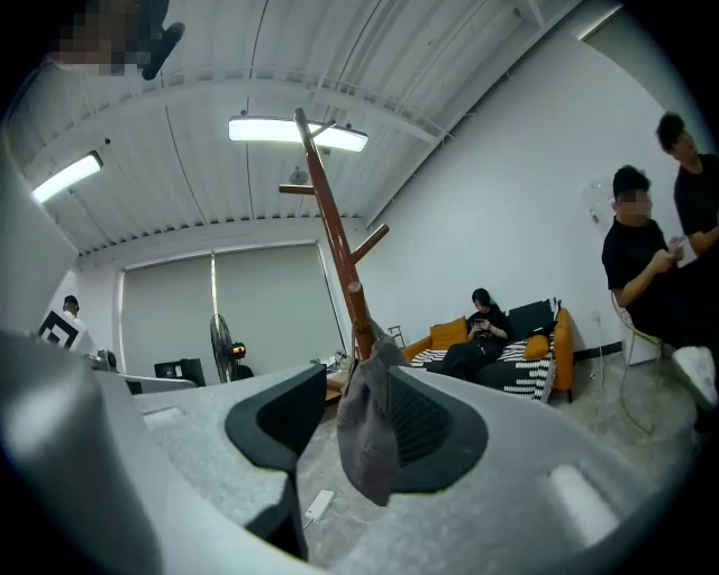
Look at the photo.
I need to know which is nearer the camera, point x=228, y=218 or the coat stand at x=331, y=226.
The coat stand at x=331, y=226.
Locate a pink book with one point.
Not in frame.
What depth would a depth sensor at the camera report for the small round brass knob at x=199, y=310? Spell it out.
Not in view.
